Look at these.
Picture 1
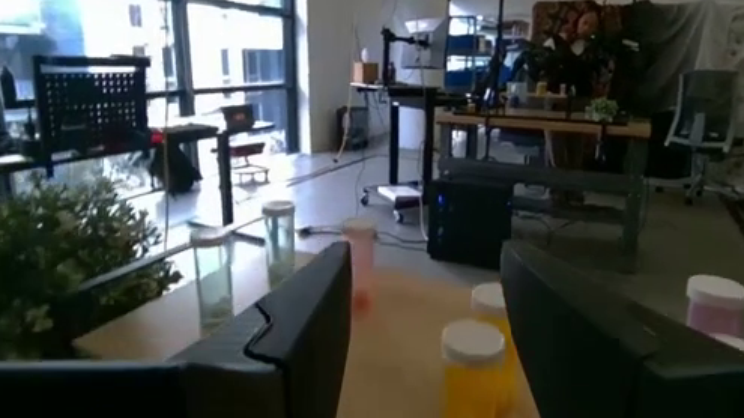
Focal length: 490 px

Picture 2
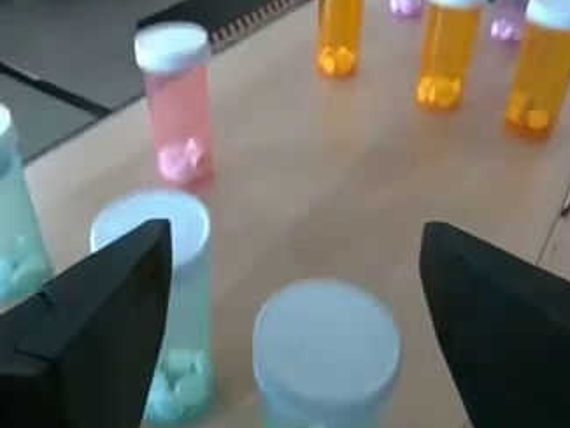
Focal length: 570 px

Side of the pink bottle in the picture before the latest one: right.
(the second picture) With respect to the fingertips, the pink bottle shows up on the left side of the frame.
